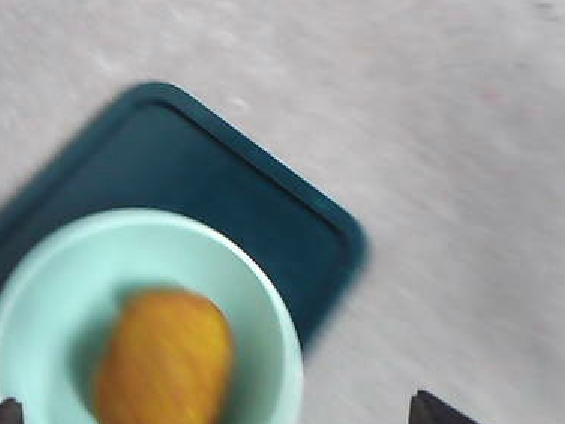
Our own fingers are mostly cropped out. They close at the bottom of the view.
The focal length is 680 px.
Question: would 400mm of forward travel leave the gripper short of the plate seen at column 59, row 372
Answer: no

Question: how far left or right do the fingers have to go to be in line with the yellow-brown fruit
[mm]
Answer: 25mm left

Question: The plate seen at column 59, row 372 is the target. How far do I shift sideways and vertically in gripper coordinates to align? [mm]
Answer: 76mm left; 93mm down

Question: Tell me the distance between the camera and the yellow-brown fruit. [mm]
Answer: 288mm

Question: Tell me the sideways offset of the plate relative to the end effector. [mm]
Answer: 76mm left

